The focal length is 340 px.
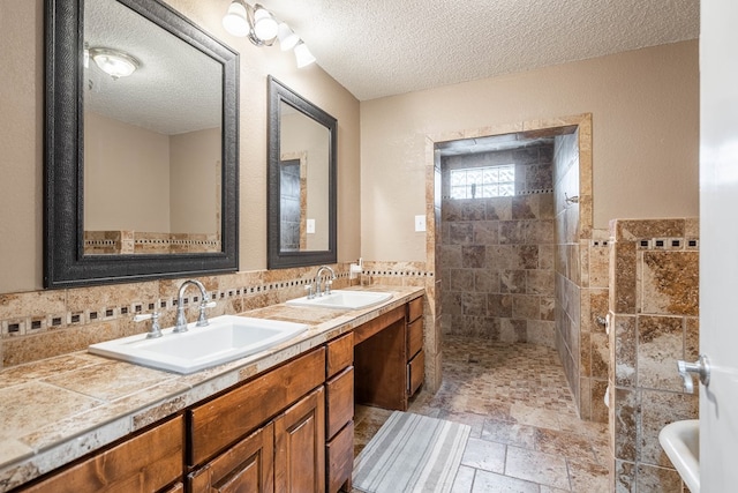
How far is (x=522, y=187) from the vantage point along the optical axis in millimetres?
3945

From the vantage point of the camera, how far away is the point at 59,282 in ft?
3.35

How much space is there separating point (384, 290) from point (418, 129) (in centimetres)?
130

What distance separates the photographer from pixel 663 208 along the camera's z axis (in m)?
2.09

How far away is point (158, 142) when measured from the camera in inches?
54.2

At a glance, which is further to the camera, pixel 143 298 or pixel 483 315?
pixel 483 315

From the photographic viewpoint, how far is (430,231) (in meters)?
2.62

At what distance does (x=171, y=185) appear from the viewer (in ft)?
4.65

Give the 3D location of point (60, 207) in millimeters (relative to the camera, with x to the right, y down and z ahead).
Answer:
(-943, -120, 1030)

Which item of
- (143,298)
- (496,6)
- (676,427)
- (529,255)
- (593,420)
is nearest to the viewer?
(676,427)

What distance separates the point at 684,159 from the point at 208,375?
274cm

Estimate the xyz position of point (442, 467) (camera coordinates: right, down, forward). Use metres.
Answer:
(0.38, 1.13, 1.73)

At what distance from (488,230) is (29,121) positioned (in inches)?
157

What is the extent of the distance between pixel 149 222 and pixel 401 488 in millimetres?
1622

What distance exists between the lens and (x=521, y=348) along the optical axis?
12.2 ft

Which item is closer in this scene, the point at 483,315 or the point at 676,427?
the point at 676,427

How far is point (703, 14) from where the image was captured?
0.70m

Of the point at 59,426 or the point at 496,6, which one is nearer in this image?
the point at 59,426

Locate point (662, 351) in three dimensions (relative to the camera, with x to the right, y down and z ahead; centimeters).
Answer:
(108, 39, 124)

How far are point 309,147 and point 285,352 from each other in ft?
5.13

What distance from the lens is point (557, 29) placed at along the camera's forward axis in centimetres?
196

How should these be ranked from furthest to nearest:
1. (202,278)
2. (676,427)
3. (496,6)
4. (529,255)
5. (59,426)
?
(529,255)
(496,6)
(202,278)
(676,427)
(59,426)

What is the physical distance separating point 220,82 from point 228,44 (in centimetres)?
21
